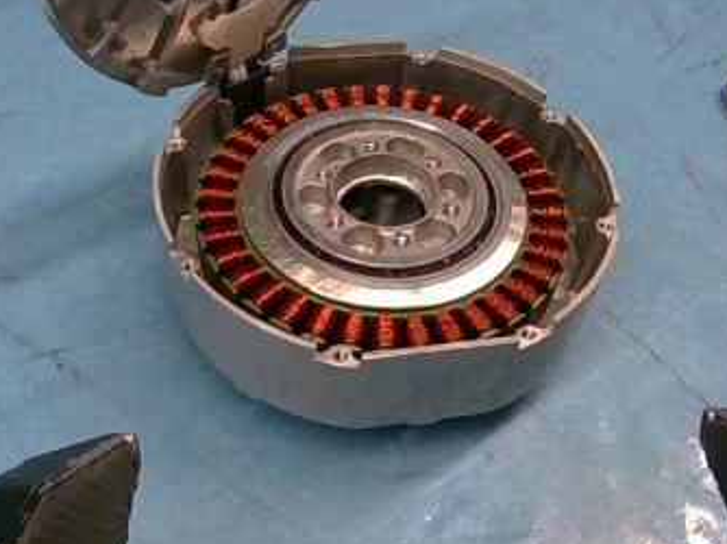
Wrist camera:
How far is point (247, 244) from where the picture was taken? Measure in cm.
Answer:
16.7
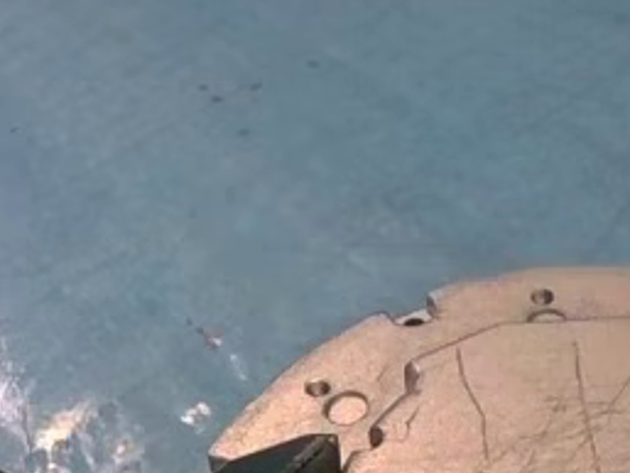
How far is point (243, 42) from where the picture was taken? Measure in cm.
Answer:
29.1
